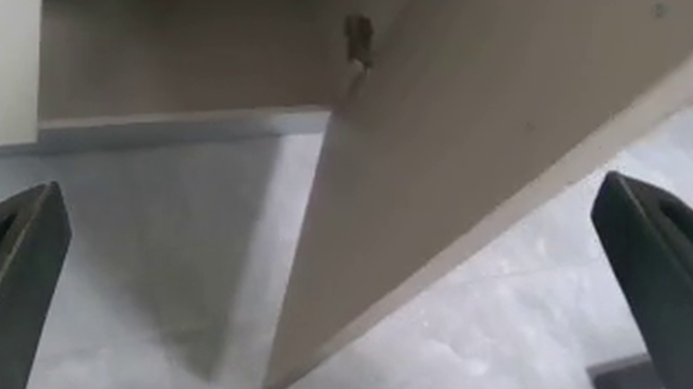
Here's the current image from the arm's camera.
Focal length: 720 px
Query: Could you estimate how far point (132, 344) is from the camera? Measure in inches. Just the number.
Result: 32.4
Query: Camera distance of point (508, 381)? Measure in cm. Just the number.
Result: 101.4
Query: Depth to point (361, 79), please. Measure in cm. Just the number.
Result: 83.8
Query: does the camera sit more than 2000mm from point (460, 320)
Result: no
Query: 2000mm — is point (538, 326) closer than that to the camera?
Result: yes
